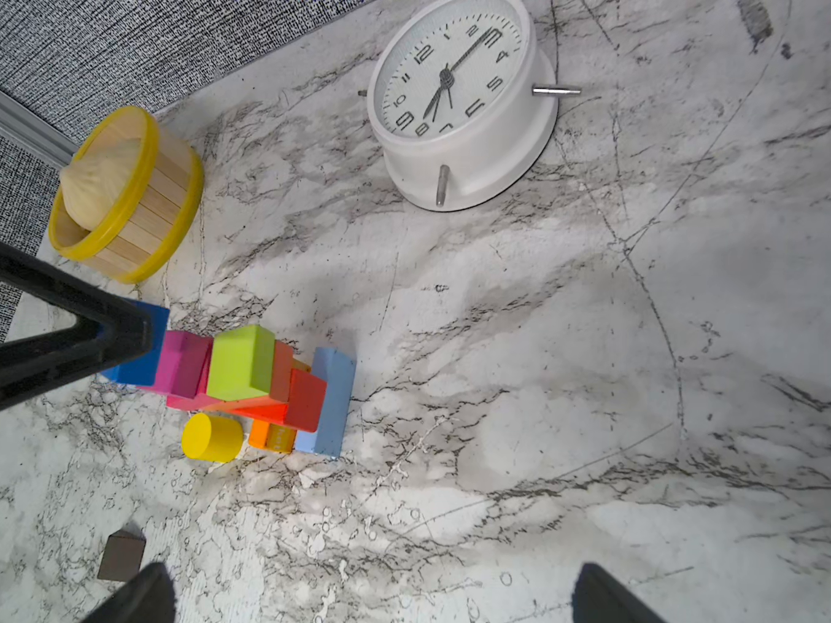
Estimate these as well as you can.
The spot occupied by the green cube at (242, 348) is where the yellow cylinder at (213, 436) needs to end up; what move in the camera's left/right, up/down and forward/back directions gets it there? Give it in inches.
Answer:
Right 1.8 inches; up 2.2 inches; back 3.2 inches.
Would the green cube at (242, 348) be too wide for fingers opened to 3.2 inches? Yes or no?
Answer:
No.
